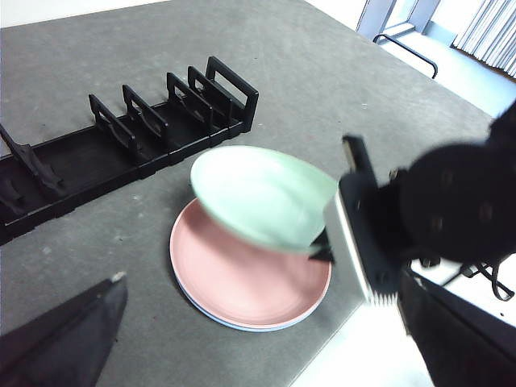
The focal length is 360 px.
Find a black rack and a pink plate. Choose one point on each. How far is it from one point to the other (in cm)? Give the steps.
Black rack: pixel (49, 177), depth ≈ 47.8 cm
Pink plate: pixel (251, 286), depth ≈ 44.8 cm
Difference across the image ≈ 29.6 cm
Depth difference = 47.8 − 44.8 = 3.0 cm
Straight-line distance = √(difference across the image² + depth difference²) = √(29.6² + 3.0²) = 29.8 cm
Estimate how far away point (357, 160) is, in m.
0.30
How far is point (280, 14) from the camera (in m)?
1.01
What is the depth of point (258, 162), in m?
0.49
